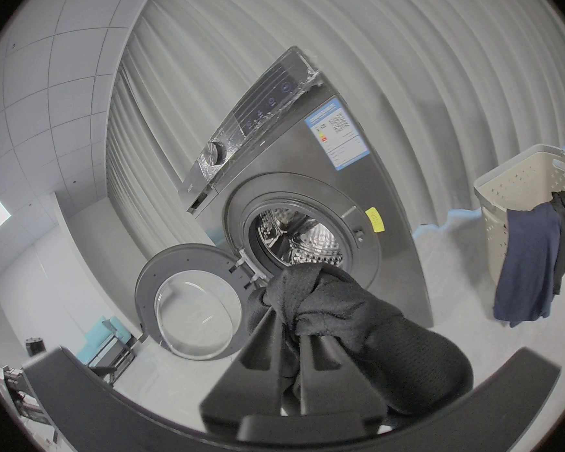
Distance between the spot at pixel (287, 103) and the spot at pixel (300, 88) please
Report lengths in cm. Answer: That's roughly 3.5 centimeters.
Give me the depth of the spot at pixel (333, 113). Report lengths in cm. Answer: The depth is 24.1 centimeters.
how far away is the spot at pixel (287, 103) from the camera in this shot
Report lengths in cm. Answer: Looks like 25.2 centimeters.
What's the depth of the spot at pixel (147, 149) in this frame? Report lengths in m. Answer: Roughly 1.311 meters from the viewpoint.
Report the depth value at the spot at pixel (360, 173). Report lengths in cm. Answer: Around 27.6 centimeters.
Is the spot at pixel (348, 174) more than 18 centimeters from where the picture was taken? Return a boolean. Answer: true
